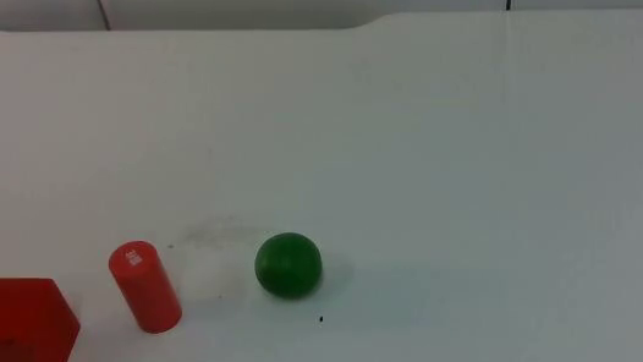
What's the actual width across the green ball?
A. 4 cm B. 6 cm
A.
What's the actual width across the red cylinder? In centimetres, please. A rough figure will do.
3 cm
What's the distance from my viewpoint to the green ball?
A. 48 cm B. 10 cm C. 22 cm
A.
